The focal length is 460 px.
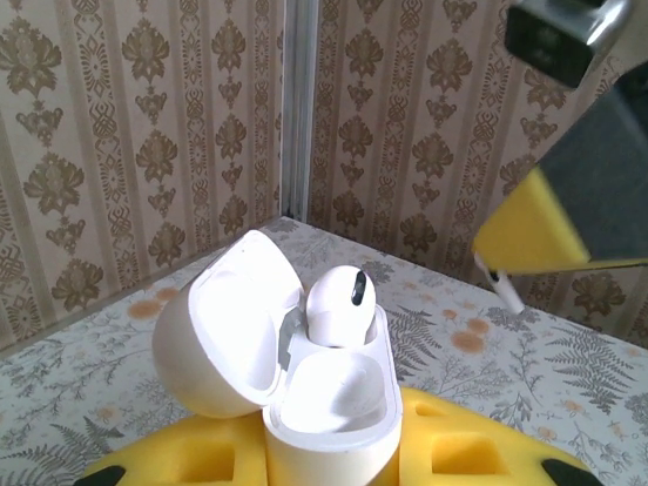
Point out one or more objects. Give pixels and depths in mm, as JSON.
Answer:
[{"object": "white charging case", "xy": [331, 433], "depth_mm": 63}, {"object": "lid", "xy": [220, 338], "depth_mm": 64}]

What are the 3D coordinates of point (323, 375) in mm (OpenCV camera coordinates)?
(0, 23, 78)

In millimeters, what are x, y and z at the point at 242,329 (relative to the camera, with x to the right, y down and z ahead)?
(-13, 14, 72)

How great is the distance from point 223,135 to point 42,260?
12.40 inches

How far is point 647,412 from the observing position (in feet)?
1.592

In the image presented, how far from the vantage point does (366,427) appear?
66 mm

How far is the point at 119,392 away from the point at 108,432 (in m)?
0.049

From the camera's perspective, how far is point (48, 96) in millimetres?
486

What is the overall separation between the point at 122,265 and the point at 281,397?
2.053 ft

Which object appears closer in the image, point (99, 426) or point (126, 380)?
point (99, 426)

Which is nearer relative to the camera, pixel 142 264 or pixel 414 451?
pixel 414 451

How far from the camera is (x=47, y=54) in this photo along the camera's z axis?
47.2cm

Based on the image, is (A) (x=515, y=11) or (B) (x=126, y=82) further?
(B) (x=126, y=82)

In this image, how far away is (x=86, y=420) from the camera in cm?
42.8

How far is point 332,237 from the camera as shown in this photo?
79.3 centimetres

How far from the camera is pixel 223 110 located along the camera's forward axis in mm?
700

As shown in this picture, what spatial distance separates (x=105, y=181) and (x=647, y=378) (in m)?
0.698

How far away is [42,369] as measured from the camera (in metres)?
0.481
